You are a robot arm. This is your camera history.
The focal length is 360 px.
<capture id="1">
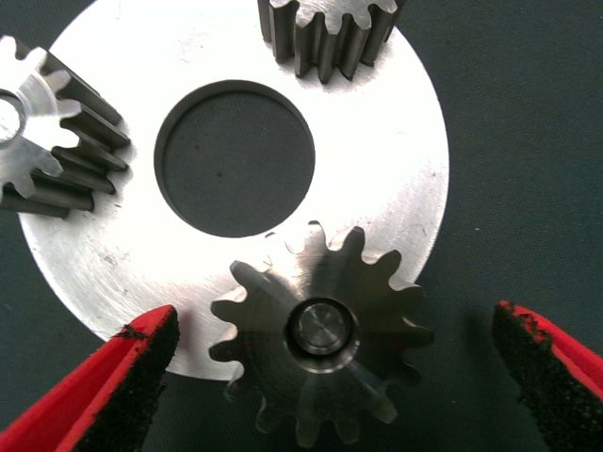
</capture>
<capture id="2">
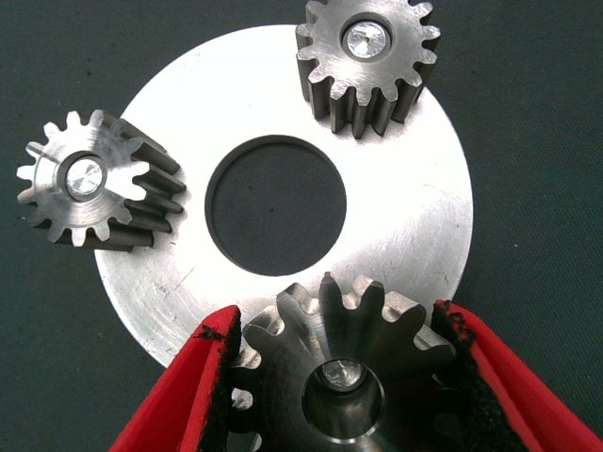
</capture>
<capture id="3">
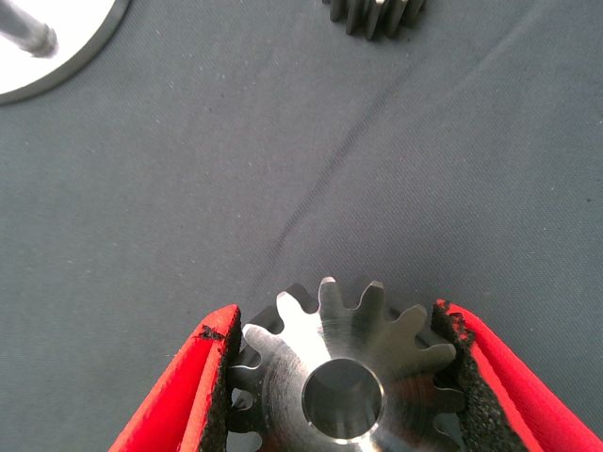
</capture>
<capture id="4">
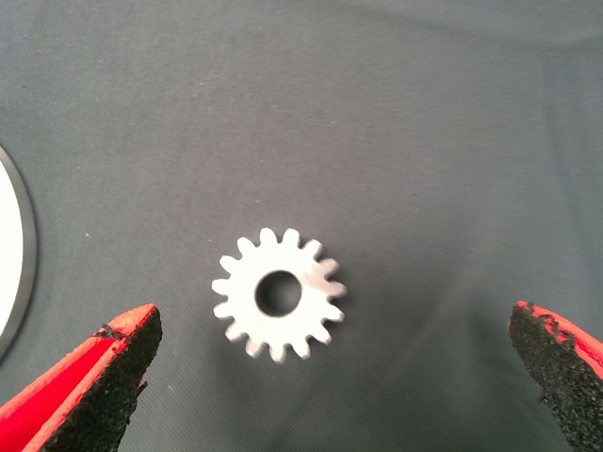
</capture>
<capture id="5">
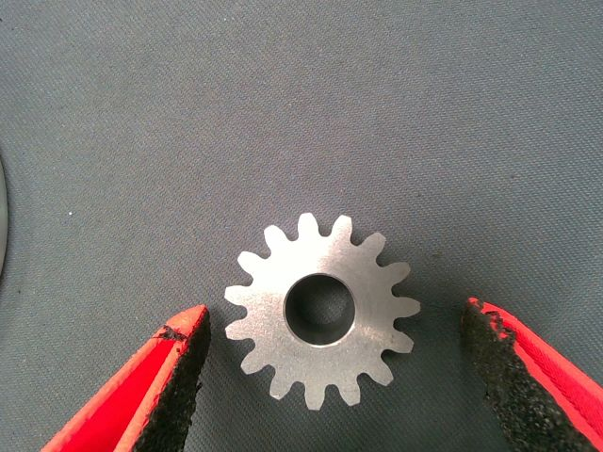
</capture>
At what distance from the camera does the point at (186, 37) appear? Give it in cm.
Depth: 10.9 cm.

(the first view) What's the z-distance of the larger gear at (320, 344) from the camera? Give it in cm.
The camera is 8.1 cm from the larger gear at (320, 344).

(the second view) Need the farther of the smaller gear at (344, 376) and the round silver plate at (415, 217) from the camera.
The round silver plate is more distant.

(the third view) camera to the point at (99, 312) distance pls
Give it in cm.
14.3 cm.

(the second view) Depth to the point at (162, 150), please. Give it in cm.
The depth is 12.2 cm.

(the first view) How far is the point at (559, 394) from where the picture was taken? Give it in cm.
Looks like 7.2 cm.

